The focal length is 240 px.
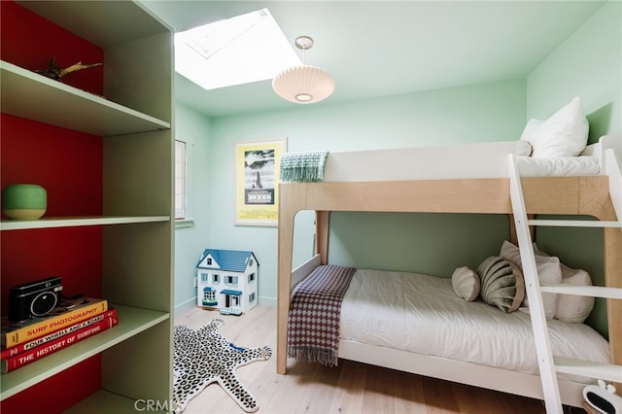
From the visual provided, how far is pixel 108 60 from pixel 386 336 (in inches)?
81.6

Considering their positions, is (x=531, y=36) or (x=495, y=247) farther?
(x=495, y=247)

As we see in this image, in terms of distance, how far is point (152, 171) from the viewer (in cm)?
101

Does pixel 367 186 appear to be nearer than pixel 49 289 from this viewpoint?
No

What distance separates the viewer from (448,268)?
2389 millimetres

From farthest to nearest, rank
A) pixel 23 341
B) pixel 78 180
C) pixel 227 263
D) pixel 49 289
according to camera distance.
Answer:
pixel 227 263
pixel 78 180
pixel 49 289
pixel 23 341

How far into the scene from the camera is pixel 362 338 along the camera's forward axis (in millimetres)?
1576

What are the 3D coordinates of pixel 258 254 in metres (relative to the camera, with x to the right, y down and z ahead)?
(-0.66, 0.59, 2.99)

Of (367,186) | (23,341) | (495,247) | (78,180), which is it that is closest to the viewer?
(23,341)

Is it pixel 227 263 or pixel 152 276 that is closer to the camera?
pixel 152 276

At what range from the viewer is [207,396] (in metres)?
1.52

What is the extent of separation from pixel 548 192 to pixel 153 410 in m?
2.14

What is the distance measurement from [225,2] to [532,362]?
8.55ft

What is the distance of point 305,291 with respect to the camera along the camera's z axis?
1.83 metres

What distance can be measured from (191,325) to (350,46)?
2887mm

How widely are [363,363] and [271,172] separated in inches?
84.9

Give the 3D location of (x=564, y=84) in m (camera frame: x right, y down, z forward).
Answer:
(1.81, -0.88, 1.72)

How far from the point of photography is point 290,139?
9.41 ft

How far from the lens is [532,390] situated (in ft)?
4.20

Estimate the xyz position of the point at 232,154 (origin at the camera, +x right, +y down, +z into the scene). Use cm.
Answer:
(-101, -69, 311)

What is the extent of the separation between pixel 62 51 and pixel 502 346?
249 centimetres

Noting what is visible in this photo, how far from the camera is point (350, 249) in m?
2.71

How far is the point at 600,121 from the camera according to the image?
1457mm
